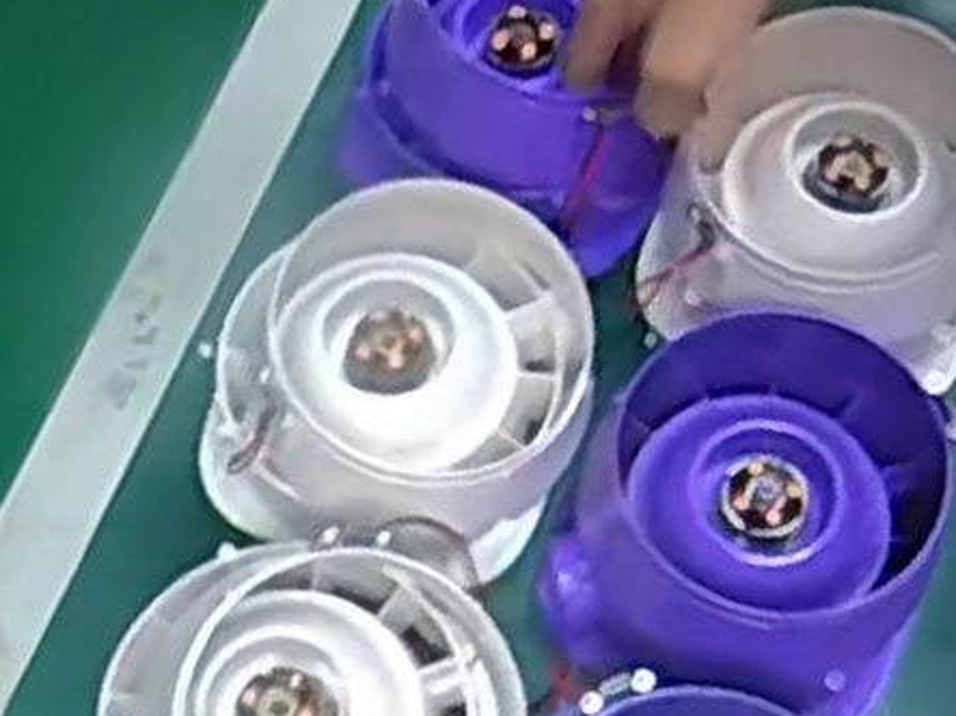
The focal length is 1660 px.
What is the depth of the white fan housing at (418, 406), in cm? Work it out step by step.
Edges: (479, 187), (479, 585)
Real size ≈ 14.9 cm
Apparent size = 585 - 187 = 398 px
Distance = focal length * real size / apparent size = 1660 * 14.9 / 398 = 62.1 cm
